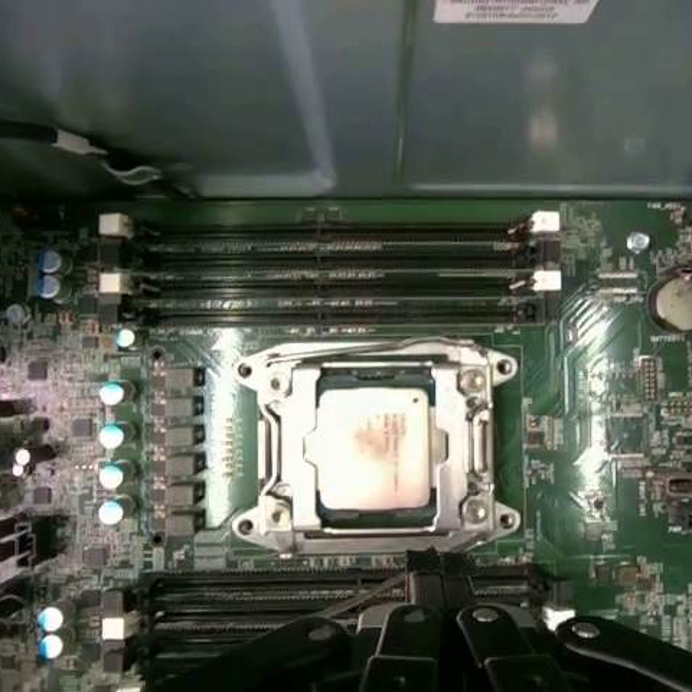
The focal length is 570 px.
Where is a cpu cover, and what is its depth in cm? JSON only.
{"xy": [278, 451], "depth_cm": 20.1}
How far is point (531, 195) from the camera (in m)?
0.21
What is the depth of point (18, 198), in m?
0.19
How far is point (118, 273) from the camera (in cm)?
18.9
